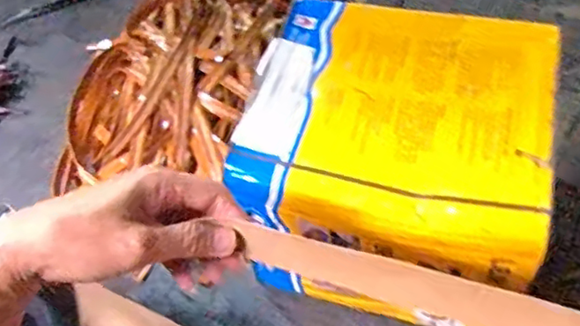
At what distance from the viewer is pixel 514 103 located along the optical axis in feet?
1.645

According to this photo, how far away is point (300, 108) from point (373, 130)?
6.8 cm

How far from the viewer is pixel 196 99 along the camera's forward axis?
2.259 feet

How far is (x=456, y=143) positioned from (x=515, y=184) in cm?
6.0

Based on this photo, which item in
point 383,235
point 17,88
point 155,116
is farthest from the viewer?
point 17,88

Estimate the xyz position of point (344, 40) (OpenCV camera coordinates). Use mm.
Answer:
(52, -119, 571)

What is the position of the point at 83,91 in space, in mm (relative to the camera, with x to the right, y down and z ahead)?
(-273, -95, 779)

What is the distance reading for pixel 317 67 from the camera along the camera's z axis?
55.5 centimetres

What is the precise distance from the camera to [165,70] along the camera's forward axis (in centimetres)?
69.2

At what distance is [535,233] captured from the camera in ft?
1.447

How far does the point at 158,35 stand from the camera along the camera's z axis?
2.482 feet

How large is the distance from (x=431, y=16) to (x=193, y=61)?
0.285 m

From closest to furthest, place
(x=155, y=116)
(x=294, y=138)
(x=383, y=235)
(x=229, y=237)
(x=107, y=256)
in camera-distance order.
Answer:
(x=107, y=256) → (x=229, y=237) → (x=383, y=235) → (x=294, y=138) → (x=155, y=116)

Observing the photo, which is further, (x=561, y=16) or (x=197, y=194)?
(x=561, y=16)

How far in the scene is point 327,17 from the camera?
0.598 m

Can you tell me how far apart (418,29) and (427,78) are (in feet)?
0.192

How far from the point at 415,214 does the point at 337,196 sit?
0.063 metres

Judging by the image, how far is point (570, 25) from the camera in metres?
0.913

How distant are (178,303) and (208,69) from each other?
0.891 feet

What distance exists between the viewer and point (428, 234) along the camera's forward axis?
45.5cm

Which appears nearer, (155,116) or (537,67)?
(537,67)

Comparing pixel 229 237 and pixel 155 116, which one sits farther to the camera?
pixel 155 116

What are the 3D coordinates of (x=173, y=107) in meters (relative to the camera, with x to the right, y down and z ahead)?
(-0.136, -0.065, 0.692)
